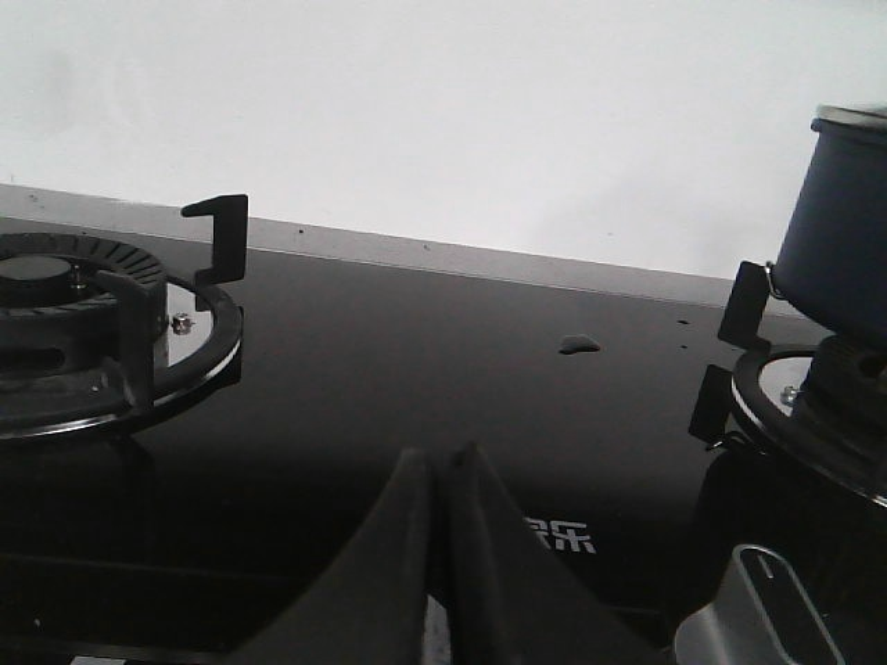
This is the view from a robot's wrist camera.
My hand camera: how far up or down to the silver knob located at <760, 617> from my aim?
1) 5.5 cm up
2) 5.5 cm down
2) 5.5 cm down

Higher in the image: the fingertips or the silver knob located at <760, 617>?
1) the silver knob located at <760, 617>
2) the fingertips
2) the fingertips

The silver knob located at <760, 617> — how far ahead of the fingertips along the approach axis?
2.9 cm.

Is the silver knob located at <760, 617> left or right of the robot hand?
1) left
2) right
2) right

